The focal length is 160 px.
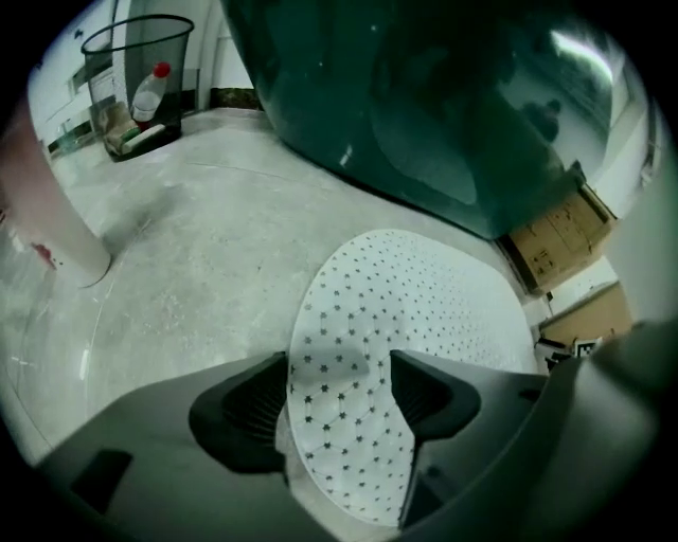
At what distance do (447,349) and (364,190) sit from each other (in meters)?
0.279

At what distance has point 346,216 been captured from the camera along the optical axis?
0.666ft

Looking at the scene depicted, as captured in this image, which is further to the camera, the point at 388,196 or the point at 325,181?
the point at 388,196

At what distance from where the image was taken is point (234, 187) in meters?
0.156

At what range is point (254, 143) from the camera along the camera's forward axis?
23.8 centimetres

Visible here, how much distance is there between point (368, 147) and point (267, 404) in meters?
0.302

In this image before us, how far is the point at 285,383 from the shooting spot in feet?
0.322

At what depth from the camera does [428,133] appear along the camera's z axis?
0.164m

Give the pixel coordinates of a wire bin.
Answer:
[138,86]

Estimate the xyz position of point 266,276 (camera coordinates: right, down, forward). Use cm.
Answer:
(-5.7, 0.4, 12.0)

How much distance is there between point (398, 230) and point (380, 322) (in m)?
0.153

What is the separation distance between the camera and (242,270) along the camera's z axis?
0.114m

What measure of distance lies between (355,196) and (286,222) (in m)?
0.140

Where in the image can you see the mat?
(350, 423)

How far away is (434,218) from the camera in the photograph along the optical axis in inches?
13.31

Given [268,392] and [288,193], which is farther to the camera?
[288,193]

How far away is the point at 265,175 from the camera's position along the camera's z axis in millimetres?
189

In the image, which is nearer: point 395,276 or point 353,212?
point 395,276

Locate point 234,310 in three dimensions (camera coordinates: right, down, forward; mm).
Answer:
(-72, 27, 97)
